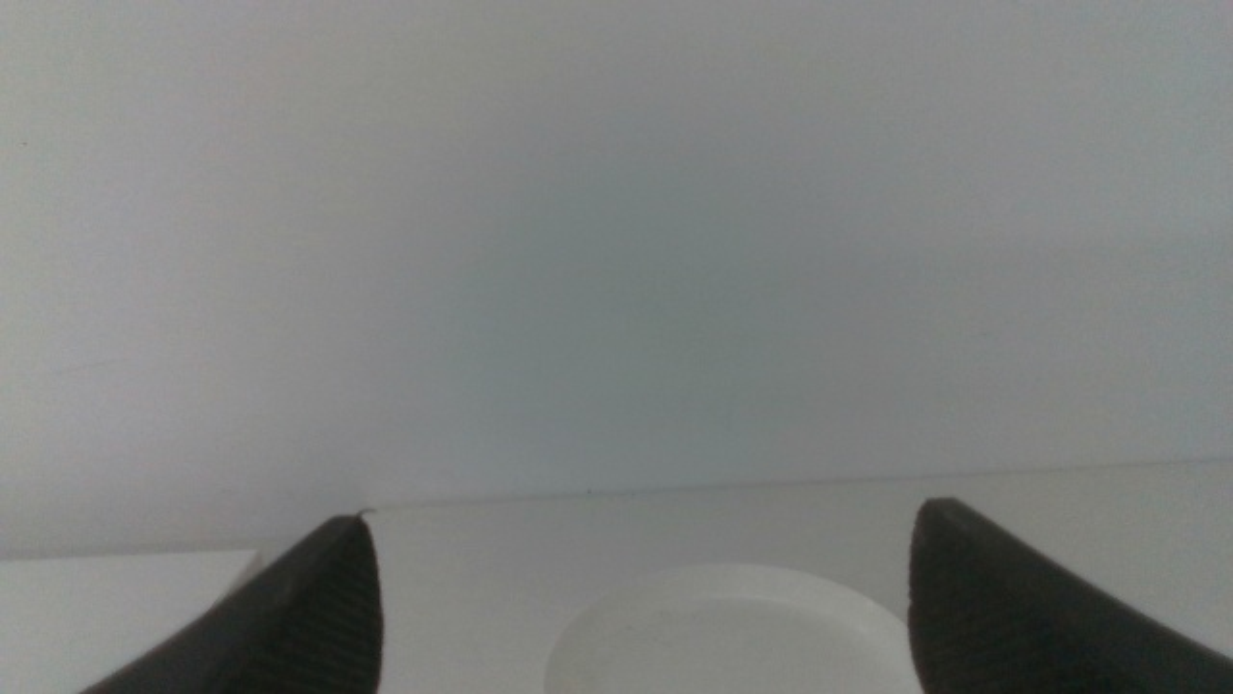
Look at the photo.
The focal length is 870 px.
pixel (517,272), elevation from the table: 6.8 in
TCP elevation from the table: 8.8 in
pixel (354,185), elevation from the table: 9.5 in
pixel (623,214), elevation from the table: 8.2 in
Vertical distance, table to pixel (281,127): 11.1 in
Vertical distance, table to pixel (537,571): 0.0 in
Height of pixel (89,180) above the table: 10.0 in
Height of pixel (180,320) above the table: 6.1 in
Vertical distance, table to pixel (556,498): 0.0 in
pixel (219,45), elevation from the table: 13.1 in
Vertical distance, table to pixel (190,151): 10.6 in
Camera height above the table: 11.2 in
